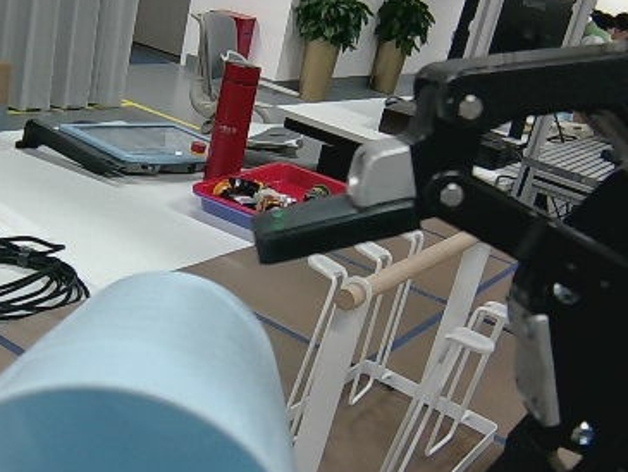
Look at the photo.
Tell which is farther away: the point at 145,453 or the point at 138,216.
the point at 138,216

Is the point at 344,355 less than 100 centimetres away from where the picture was taken? (Y/N)
Y

Work out how far the point at 57,372 is from the camera's viewpoint. [cm]
about 13.3 centimetres

Could you figure out which of the point at 19,247 and the point at 227,142 is farther away?
the point at 227,142

